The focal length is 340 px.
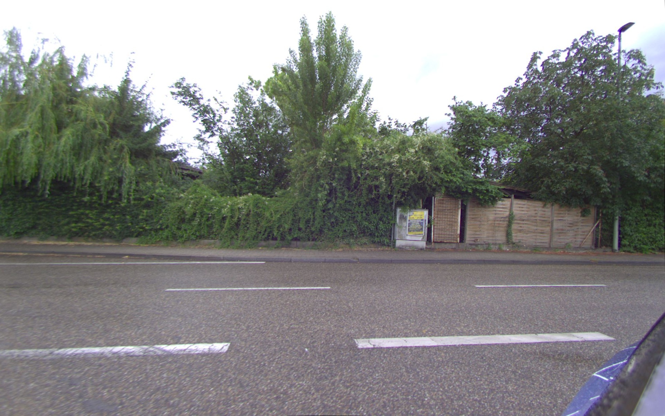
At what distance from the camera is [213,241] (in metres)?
12.5

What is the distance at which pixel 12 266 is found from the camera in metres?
8.35

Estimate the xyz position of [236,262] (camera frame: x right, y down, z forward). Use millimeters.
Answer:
(-2532, 1554, 9468)

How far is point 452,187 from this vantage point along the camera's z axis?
12.6m

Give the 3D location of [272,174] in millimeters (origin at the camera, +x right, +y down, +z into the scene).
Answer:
(-2653, -1356, 16309)

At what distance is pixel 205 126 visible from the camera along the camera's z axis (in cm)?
1467

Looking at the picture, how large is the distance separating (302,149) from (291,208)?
2.27 metres

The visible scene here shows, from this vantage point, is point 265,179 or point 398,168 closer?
point 398,168

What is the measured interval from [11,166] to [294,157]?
9164 mm

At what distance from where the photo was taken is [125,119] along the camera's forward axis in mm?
12712

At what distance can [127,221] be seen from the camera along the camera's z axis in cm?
1263

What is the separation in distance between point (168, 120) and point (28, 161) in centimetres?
439

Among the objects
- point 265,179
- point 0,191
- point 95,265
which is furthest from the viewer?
point 265,179

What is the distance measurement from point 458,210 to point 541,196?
12.7 ft

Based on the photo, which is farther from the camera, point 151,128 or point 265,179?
point 265,179

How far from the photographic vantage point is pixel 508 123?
595 inches

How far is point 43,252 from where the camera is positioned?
10841 millimetres

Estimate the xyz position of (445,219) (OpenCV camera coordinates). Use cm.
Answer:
(443, 57, 1299)

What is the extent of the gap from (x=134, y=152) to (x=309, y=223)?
7.60 m

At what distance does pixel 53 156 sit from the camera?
11432 mm

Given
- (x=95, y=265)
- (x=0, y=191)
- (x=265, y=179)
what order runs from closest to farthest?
(x=95, y=265) < (x=0, y=191) < (x=265, y=179)

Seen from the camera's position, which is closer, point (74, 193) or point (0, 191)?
point (0, 191)

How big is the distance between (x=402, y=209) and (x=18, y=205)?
14255 mm
